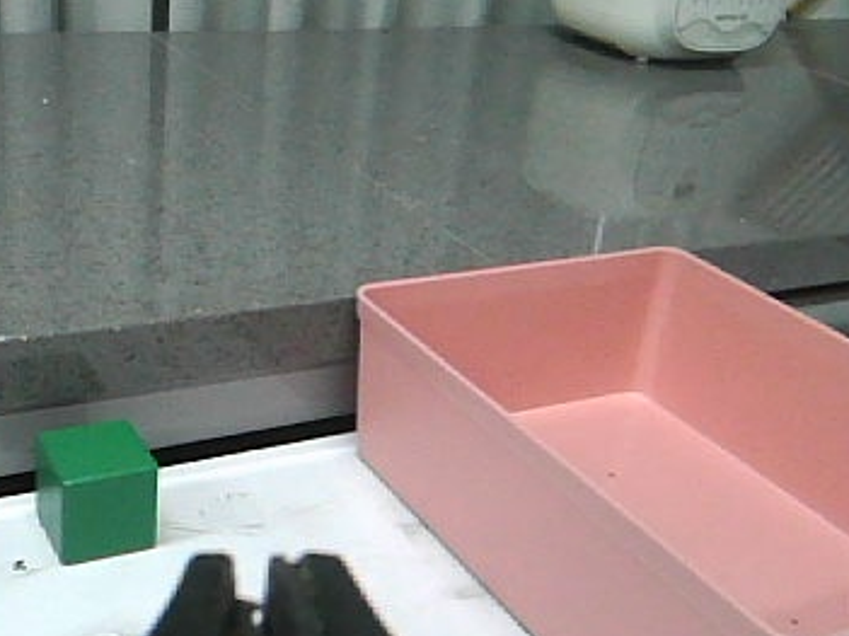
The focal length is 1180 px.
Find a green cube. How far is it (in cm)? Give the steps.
Location: (95, 470)
Edge pixels: (96, 424), (96, 557)
Size in pixels = 557 - 424 = 133 px
Real size ≈ 6.6 cm
Distance from the camera = focal length * real size / size in pixels = 1180 * 6.6 / 133 = 58.6 cm
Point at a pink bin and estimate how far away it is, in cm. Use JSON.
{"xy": [772, 542], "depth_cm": 64.4}
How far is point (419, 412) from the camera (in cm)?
60.6
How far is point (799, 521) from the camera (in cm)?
66.7
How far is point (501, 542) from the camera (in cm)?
55.7
